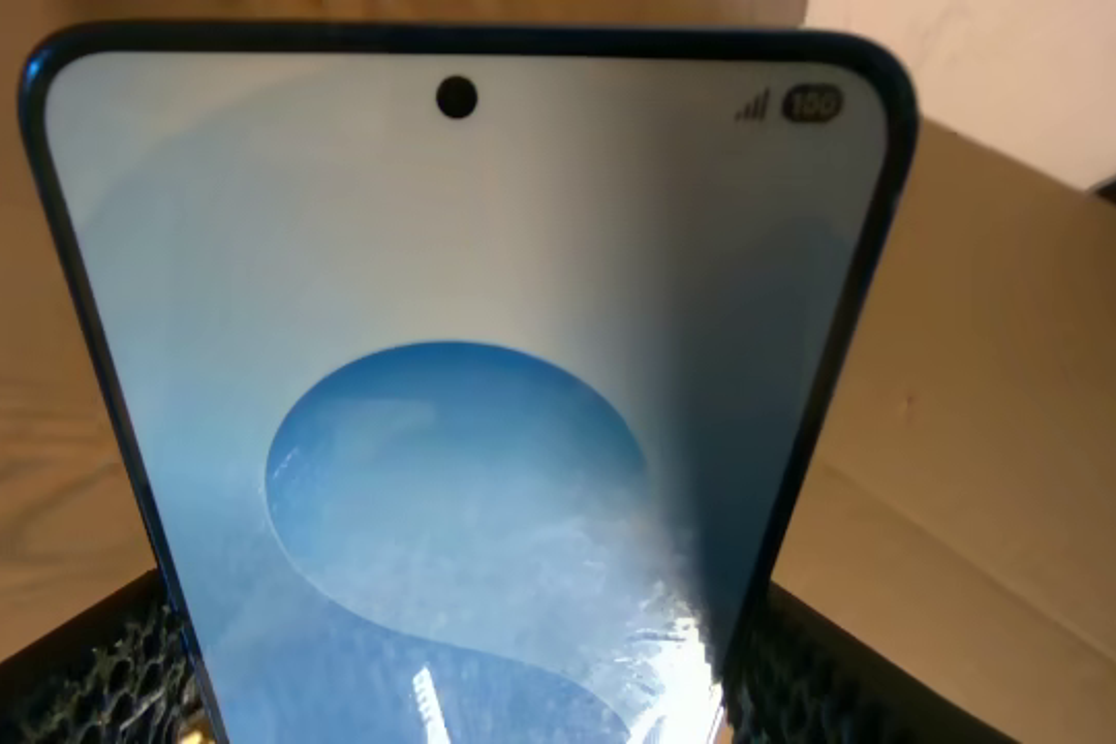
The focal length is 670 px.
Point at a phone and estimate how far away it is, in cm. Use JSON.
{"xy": [468, 257], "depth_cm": 6.6}
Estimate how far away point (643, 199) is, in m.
0.062
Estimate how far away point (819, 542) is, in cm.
83.3
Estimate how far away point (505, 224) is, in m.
0.065
